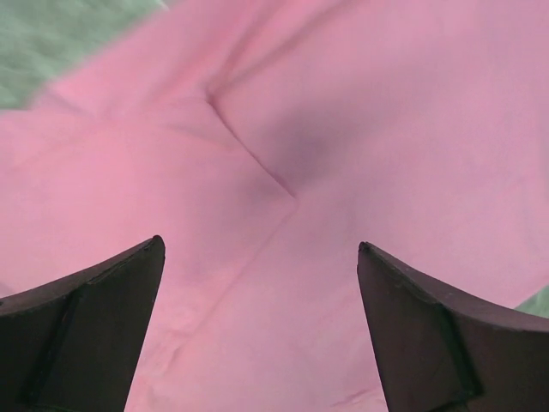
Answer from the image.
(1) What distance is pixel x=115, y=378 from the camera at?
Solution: 105 millimeters
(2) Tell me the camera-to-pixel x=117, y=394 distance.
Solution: 107 millimeters
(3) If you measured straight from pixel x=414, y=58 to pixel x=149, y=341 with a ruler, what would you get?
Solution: 310 millimeters
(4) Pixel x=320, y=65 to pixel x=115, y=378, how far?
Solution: 237 millimeters
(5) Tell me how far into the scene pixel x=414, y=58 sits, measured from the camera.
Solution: 266 millimeters
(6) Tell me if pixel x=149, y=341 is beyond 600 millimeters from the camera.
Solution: no
